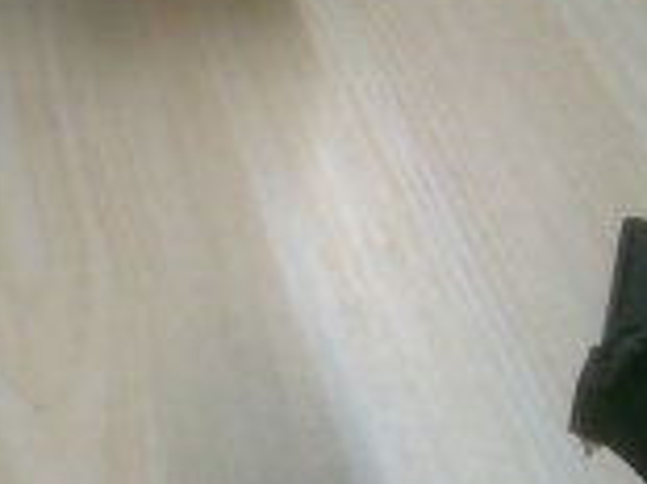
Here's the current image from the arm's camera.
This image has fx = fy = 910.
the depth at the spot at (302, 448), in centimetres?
~15.8 centimeters
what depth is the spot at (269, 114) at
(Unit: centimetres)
~19.4 centimeters
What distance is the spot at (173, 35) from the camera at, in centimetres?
~20.2 centimeters
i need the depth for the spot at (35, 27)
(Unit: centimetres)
~19.9 centimeters
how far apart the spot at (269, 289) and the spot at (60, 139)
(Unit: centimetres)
~5.5 centimeters
